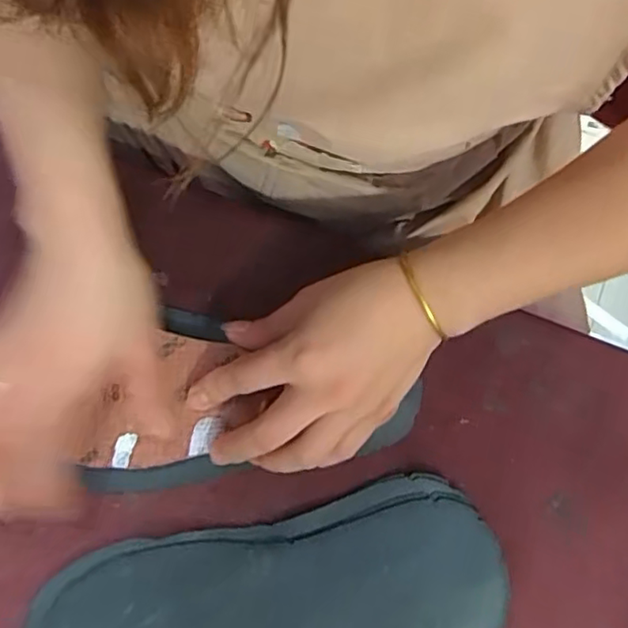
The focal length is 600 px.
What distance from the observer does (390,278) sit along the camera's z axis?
1.063 ft

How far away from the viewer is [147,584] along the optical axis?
0.36 m

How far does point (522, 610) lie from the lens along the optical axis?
1.150 feet

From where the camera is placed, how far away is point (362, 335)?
12.55 inches

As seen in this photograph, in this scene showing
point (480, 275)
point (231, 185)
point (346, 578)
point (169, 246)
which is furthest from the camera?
point (231, 185)

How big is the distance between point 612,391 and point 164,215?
0.999 feet

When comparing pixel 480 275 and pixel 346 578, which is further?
pixel 346 578

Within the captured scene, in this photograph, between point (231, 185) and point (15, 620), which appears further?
point (231, 185)

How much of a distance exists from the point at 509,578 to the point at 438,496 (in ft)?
0.19

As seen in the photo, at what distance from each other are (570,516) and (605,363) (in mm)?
91

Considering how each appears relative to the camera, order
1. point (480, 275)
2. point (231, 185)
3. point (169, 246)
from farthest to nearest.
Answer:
1. point (231, 185)
2. point (169, 246)
3. point (480, 275)

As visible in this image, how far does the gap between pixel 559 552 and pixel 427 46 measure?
29.9cm

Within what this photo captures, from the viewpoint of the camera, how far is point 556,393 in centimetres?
36.5

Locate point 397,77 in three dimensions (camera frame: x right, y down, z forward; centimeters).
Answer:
(2.8, -8.0, 19.0)

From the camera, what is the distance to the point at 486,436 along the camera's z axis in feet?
1.20

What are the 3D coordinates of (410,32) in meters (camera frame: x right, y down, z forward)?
(0.030, -0.088, 0.174)

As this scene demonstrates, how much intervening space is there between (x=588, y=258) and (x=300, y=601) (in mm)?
235

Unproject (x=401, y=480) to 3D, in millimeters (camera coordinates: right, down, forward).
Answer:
(52, 93, 359)

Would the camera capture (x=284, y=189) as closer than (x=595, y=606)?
No

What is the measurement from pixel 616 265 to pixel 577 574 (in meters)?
0.18

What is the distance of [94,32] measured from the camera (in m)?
0.18

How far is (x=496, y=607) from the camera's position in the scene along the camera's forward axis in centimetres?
34.6

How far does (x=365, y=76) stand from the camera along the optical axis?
0.628 ft
